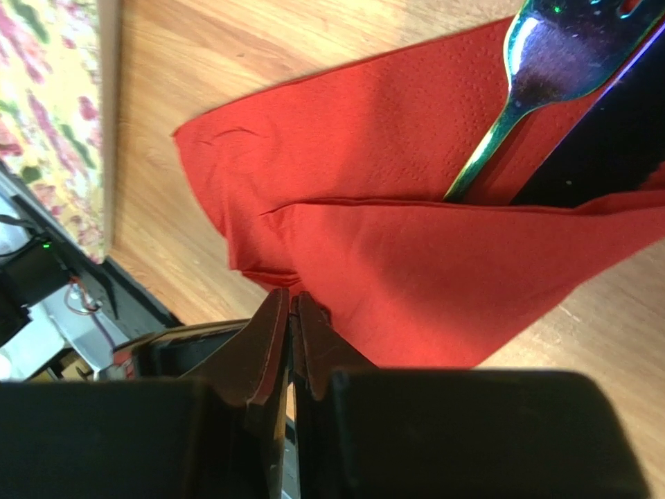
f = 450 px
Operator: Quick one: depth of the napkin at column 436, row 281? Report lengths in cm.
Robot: 15.6
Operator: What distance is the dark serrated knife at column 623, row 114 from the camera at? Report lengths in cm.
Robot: 10.0
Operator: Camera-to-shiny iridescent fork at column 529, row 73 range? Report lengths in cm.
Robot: 10.6
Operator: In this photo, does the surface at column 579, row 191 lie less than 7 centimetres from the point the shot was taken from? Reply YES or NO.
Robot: NO
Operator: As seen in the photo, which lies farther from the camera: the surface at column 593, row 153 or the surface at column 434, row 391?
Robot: surface at column 593, row 153
